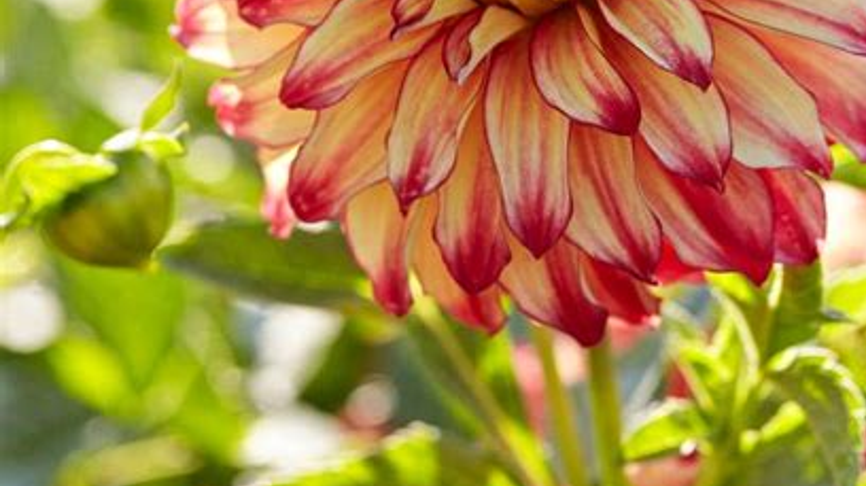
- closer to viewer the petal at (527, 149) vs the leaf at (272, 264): the petal
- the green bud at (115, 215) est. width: 2 cm
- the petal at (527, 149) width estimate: 1 cm
